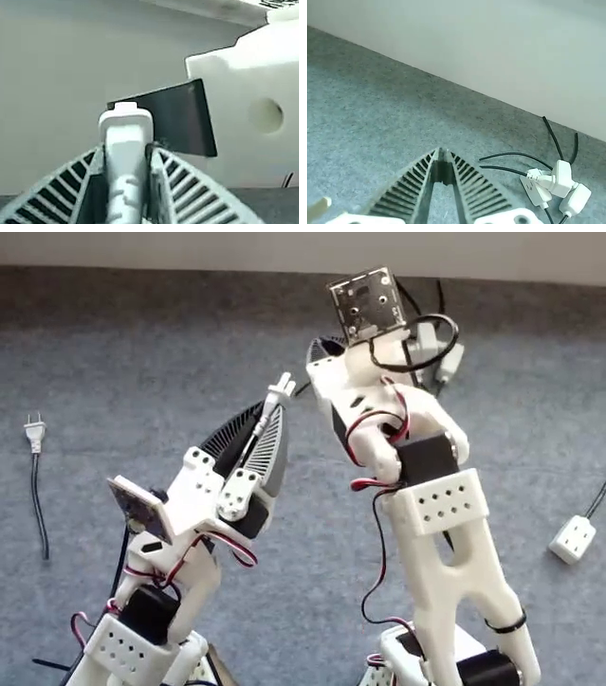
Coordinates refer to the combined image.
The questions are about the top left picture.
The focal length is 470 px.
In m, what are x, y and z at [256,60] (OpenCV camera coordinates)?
(0.033, -0.016, 0.145)

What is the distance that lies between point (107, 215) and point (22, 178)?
0.435 meters

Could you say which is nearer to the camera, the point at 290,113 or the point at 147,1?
the point at 290,113

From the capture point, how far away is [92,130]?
558 mm

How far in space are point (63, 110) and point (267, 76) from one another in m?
0.406

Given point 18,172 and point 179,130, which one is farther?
point 18,172

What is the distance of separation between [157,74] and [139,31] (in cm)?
6.3

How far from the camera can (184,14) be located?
1.858ft

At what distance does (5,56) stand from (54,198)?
38.9 centimetres

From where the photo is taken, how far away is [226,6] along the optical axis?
1.836 ft

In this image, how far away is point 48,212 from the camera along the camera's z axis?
104mm

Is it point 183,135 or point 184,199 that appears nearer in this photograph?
point 184,199

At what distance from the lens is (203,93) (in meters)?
0.158

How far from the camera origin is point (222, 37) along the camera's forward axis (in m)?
0.611

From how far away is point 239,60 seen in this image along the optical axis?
14.9 cm

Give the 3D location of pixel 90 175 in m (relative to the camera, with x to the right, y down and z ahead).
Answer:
(-0.015, 0.016, 0.120)

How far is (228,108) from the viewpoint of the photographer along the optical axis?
0.505ft
